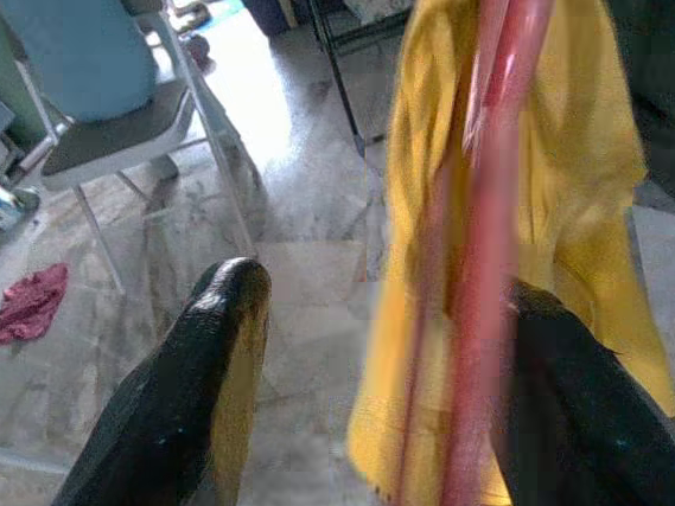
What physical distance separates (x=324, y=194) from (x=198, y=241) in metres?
0.387

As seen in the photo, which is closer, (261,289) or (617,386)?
(617,386)

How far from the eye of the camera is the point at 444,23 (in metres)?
0.123

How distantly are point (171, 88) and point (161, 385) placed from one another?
1307 millimetres

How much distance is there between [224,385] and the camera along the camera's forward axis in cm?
6.6

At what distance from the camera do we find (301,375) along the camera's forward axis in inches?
39.66

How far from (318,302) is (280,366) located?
173mm

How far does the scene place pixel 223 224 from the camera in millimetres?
1415

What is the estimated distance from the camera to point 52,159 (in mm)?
1153

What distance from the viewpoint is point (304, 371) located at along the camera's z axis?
101.0 centimetres

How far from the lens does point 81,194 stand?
1.239 metres

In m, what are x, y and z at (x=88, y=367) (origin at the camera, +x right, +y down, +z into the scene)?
(-0.620, 0.286, 1.186)

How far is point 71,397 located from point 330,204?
810 millimetres

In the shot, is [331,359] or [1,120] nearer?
[1,120]

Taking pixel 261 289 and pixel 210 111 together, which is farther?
pixel 210 111

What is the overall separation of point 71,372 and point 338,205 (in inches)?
31.76

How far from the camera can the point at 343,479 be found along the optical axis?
2.828 feet

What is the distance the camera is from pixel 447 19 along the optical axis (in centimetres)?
12.3

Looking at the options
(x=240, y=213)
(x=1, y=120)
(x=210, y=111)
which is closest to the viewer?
(x=1, y=120)

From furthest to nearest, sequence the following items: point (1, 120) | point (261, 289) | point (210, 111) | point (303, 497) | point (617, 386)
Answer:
1. point (210, 111)
2. point (303, 497)
3. point (1, 120)
4. point (261, 289)
5. point (617, 386)

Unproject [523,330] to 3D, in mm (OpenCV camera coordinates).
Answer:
(28, 12, 73)

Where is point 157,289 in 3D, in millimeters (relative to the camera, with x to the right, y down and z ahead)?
(-490, 100, 1303)

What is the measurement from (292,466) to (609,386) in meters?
0.926
